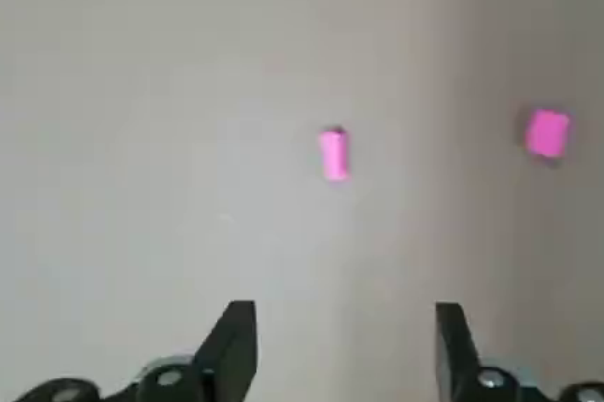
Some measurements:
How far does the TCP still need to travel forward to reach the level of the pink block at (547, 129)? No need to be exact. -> roughly 10 inches
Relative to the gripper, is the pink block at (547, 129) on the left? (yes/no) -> no
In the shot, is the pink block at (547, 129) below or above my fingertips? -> above
